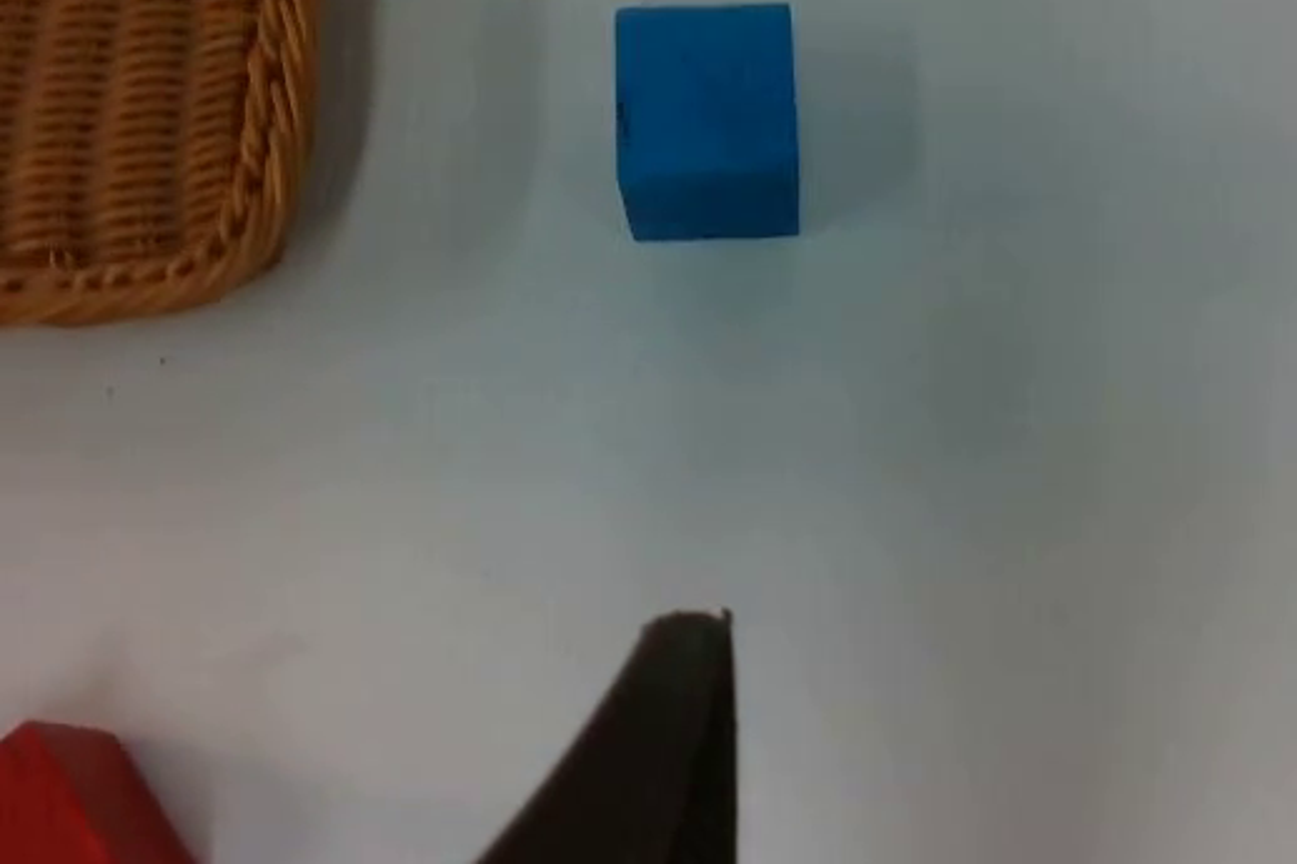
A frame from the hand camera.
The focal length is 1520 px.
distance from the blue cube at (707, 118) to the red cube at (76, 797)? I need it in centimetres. 22.3 cm
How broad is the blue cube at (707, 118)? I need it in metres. 0.048 m
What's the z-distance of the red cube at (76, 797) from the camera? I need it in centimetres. 35.5 cm
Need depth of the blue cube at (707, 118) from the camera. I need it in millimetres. 407 mm
